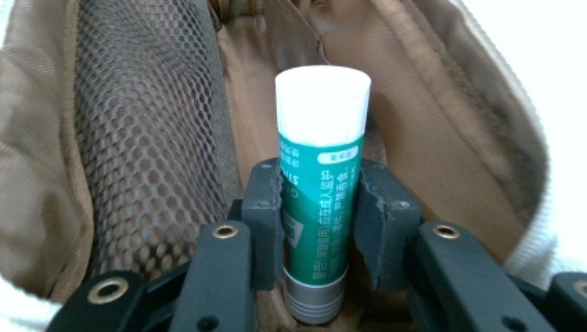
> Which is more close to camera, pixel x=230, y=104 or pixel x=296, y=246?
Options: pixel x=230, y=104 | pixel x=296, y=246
pixel x=296, y=246
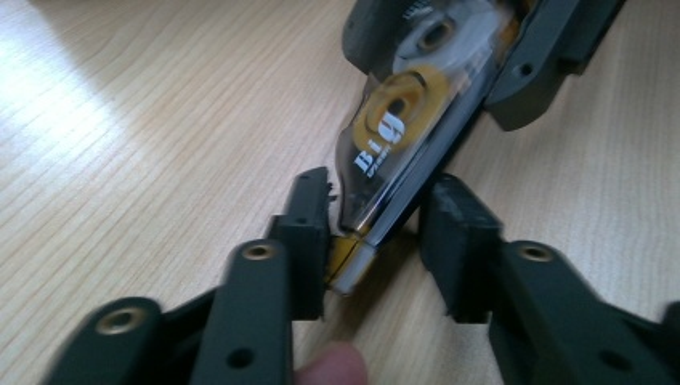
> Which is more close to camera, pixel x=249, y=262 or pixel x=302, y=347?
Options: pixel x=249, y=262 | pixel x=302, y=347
pixel x=249, y=262
